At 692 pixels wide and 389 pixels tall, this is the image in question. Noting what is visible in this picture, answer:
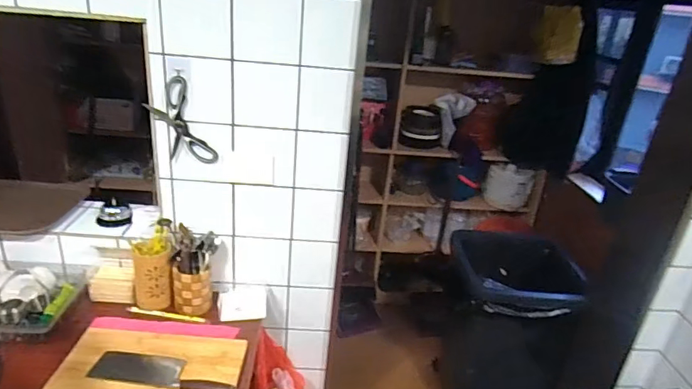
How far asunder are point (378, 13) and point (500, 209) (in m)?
1.227

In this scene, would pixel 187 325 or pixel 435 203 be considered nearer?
pixel 187 325

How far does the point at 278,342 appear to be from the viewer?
136.9cm

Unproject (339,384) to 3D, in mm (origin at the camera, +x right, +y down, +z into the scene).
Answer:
(-29, 865, 2119)

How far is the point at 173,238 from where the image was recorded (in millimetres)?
1163

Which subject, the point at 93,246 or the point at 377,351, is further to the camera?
the point at 377,351

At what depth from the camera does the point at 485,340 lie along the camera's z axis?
180.7 cm

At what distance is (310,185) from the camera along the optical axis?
1152 mm

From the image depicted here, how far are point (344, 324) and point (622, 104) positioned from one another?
1.675 meters

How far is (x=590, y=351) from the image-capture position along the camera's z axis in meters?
1.533

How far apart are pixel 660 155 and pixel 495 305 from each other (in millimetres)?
725

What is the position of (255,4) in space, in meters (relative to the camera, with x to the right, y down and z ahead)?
(-0.189, -0.397, 0.963)

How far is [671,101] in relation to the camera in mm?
1320

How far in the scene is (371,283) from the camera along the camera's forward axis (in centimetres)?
258.1

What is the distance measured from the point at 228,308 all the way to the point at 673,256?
1.258 meters

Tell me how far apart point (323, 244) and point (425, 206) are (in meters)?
1.414

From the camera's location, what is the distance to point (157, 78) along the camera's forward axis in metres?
1.015

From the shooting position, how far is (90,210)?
1.276m

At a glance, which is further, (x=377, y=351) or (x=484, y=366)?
(x=377, y=351)

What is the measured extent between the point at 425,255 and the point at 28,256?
1.861m

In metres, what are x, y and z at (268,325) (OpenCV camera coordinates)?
(-0.224, 0.377, 1.335)

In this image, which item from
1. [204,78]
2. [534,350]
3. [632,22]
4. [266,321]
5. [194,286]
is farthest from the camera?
[632,22]

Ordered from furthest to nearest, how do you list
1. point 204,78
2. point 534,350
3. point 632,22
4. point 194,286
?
point 632,22, point 534,350, point 194,286, point 204,78
